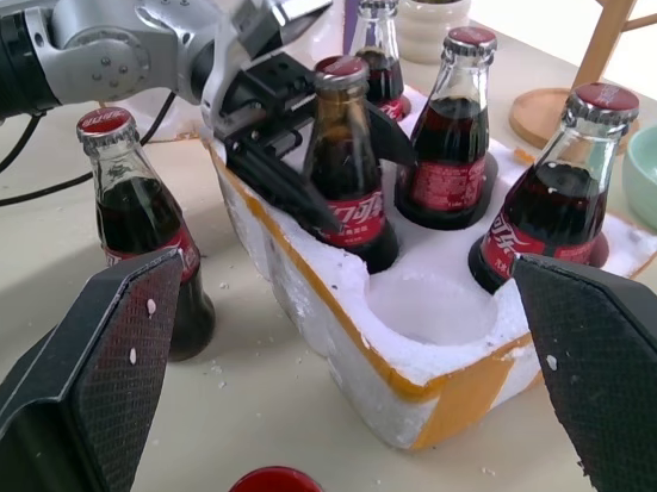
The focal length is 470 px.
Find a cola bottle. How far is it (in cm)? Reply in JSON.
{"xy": [140, 220], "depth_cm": 25.3}
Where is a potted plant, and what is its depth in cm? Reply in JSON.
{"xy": [434, 6], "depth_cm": 59.9}
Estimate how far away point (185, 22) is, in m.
0.274
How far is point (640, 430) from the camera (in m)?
0.063
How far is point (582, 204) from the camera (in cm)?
22.5
